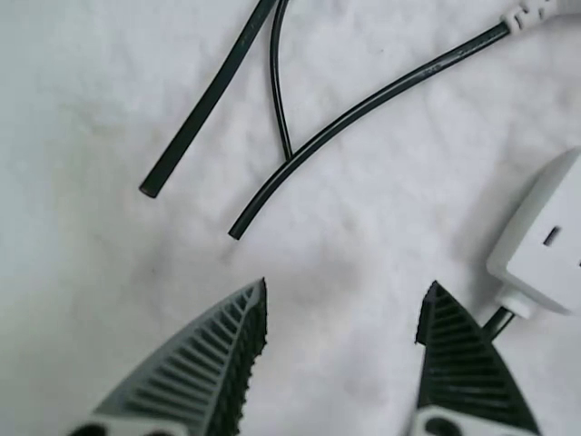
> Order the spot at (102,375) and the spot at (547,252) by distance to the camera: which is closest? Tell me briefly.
That would be the spot at (547,252).
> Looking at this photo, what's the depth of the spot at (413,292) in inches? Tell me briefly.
6 in from the camera.
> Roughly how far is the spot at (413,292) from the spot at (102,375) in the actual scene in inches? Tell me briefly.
Best guess: 5 in.
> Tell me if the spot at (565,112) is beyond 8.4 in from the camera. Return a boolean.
false
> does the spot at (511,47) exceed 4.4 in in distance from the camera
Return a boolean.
true
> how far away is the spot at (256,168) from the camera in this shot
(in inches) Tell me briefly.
7 in or so.
